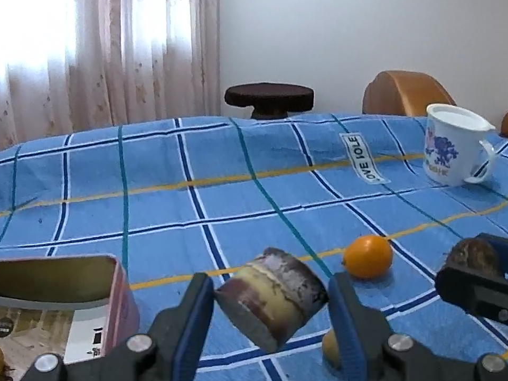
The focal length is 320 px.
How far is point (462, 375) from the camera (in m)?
0.06
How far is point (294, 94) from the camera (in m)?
2.00
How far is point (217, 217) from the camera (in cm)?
31.9
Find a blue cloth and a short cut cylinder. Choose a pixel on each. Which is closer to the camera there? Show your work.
Blue cloth: pixel (173, 219), depth ~ 31.2 cm
Short cut cylinder: pixel (272, 297), depth ~ 10.6 cm
Comparison: 10.6 < 31.2
Closer: short cut cylinder
